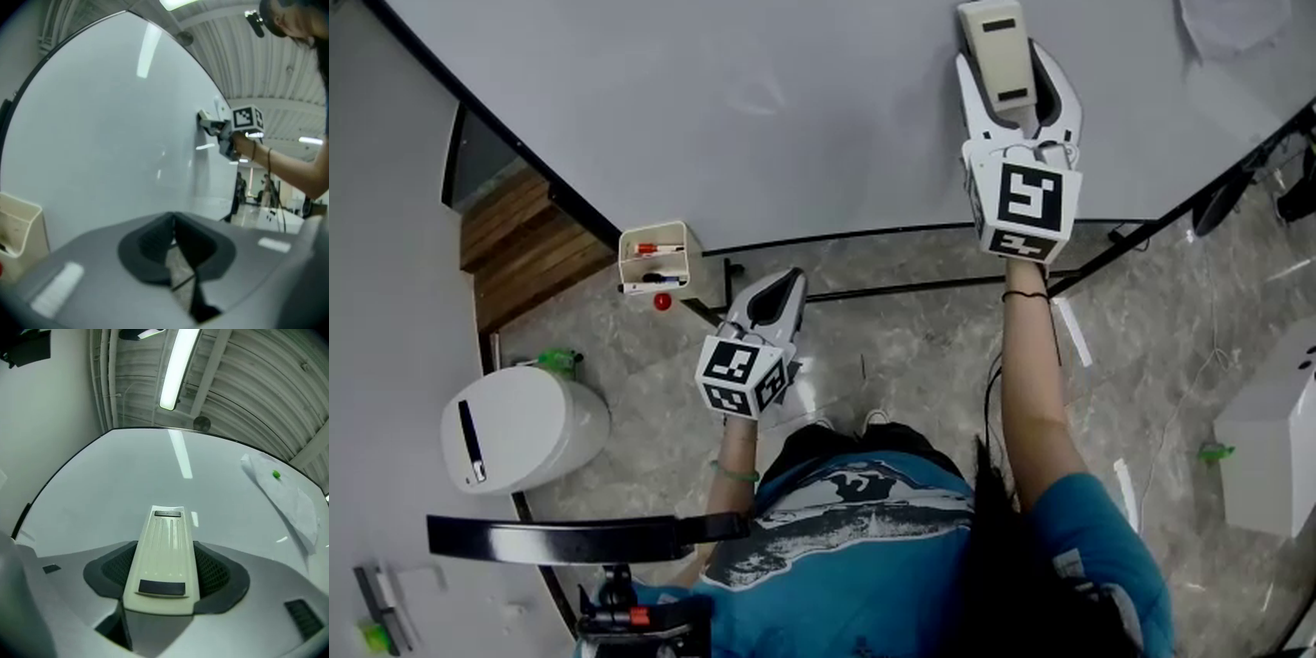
The range from the camera to the point at (x=203, y=202) is 15.8 inches.
The range from the camera to the whiteboard @ (x=94, y=128) is 6.6 inches.
The range from the camera to the point at (x=124, y=176) is 8.2 inches.
The range from the camera to the point at (x=105, y=189) is 7.3 inches.
